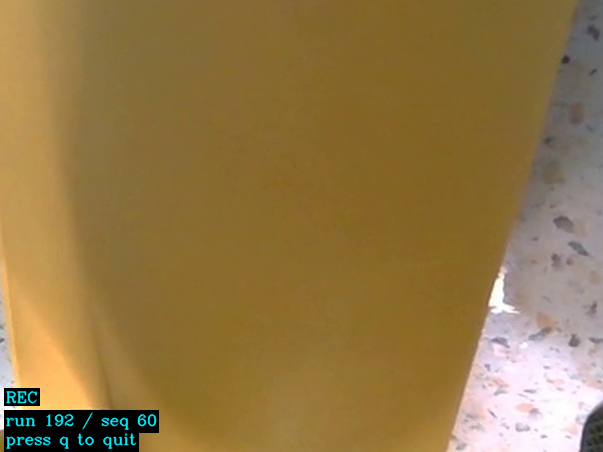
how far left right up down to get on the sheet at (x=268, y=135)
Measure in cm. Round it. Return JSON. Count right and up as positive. {"right_cm": -1, "up_cm": 4}
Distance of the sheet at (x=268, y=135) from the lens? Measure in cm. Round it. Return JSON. {"value_cm": 8}
